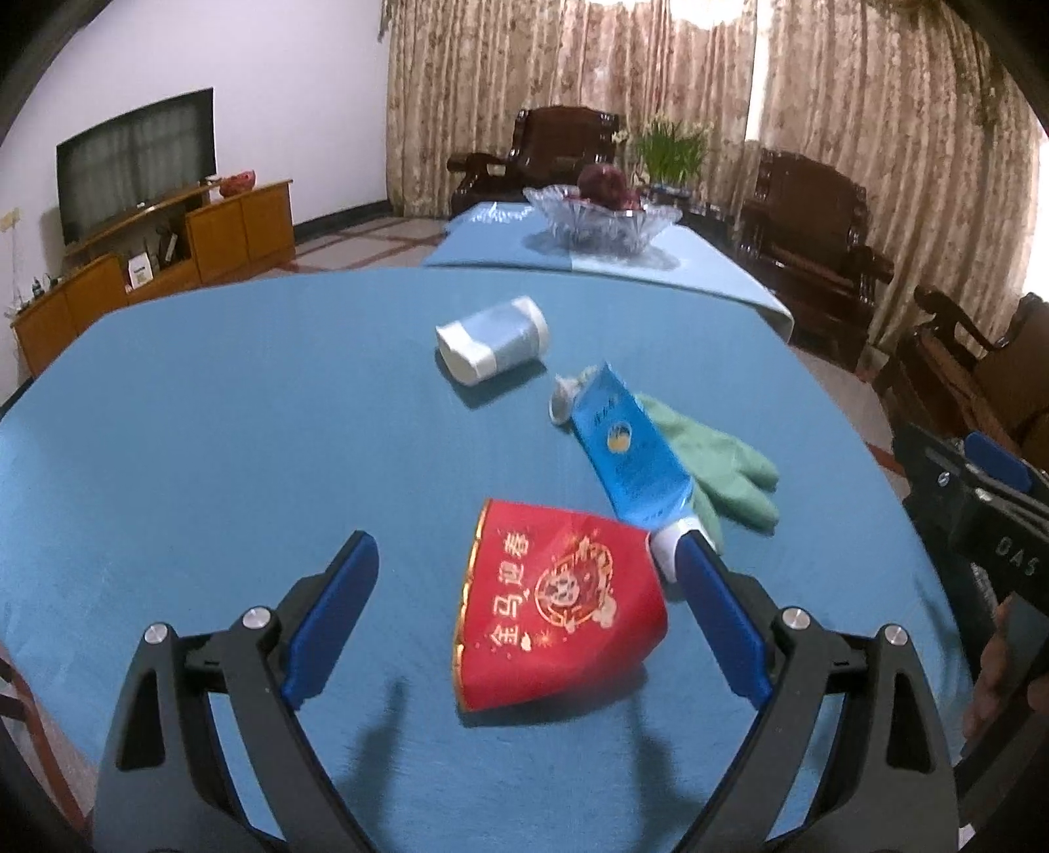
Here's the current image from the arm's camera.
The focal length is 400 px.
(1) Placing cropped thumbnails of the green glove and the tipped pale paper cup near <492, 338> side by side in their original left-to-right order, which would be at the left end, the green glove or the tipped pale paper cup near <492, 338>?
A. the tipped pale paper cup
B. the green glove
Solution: A.
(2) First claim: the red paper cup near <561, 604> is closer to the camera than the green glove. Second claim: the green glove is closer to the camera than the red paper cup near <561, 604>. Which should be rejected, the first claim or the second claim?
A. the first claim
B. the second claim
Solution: B.
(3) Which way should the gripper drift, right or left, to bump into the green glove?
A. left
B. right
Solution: B.
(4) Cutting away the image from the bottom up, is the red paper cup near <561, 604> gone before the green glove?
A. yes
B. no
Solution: A.
